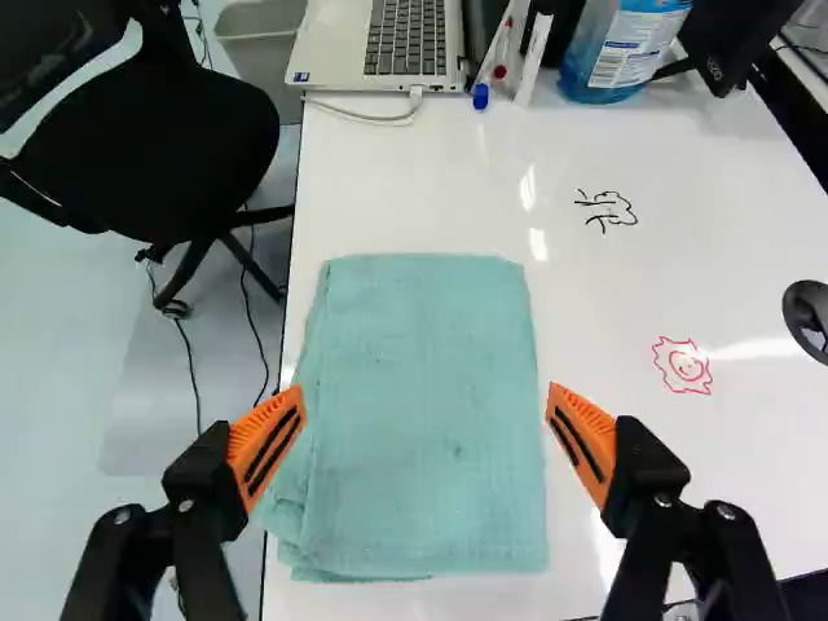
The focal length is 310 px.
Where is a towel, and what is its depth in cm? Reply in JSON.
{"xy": [432, 400], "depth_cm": 23.6}
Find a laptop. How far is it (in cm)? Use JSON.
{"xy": [368, 57], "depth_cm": 38.8}
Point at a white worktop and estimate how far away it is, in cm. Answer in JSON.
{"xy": [594, 312], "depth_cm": 28.0}
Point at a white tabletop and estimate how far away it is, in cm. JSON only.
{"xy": [427, 188], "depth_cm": 33.1}
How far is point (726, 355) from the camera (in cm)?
26.6
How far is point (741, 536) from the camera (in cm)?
9.0
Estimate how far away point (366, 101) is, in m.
0.380
